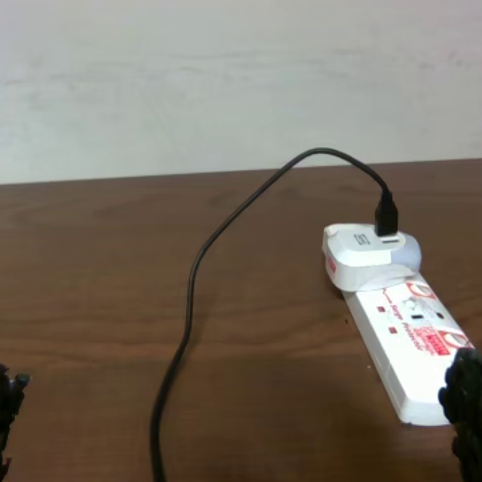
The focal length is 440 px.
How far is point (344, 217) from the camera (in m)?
0.49
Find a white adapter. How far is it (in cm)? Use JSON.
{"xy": [413, 335], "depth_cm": 29.2}
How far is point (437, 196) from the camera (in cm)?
52.4
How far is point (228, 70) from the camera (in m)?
0.55
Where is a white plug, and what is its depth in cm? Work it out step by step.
Location: (371, 261)
Edges: (326, 257), (421, 257)
Span in pixels = 421 - 326 = 95 px
True span: about 7.3 cm
Distance = focal length * true span / span in pixels = 440 * 7.3 / 95 = 33.8 cm
